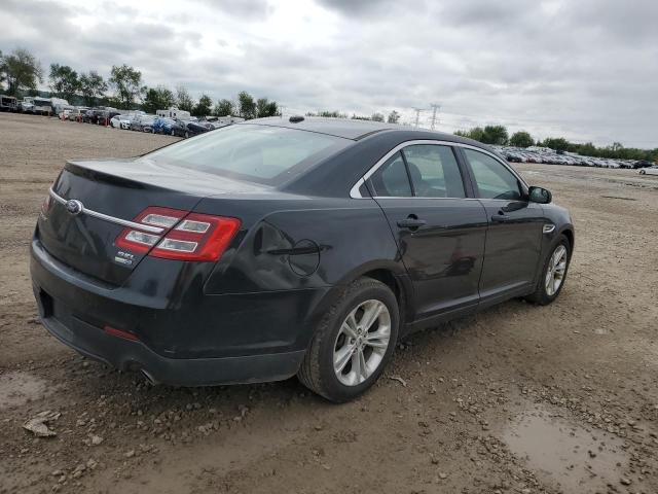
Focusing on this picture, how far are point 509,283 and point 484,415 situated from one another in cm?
157

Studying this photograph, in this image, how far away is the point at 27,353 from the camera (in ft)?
10.9

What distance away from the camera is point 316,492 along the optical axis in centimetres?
237

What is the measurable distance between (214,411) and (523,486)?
5.42ft

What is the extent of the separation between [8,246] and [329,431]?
4414mm

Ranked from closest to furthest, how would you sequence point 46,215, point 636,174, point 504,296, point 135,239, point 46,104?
point 135,239 → point 46,215 → point 504,296 → point 636,174 → point 46,104

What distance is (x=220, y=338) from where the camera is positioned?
2.44 meters

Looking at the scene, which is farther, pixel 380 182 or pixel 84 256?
pixel 380 182

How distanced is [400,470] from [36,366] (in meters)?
2.26

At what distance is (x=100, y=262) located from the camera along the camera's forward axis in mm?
2457

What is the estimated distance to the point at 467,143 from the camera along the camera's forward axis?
4.12 m

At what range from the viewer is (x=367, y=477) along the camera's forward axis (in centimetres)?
251

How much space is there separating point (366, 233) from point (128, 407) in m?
1.62

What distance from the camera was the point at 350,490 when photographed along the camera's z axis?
2402 mm

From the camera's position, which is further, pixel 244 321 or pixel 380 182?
pixel 380 182

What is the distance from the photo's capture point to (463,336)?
433 cm

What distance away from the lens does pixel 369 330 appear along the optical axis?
10.5 feet

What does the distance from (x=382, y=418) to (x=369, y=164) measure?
1.50 m

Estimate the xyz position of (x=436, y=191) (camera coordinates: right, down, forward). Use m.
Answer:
(0.75, -0.38, 3.63)

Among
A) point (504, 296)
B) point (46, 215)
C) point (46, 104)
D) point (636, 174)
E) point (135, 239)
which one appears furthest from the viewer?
point (46, 104)

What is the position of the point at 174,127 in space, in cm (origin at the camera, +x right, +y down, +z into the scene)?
(-1357, -1051, 4575)

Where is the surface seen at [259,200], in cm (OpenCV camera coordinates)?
(-34, -23, 254)

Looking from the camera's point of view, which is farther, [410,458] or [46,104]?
[46,104]
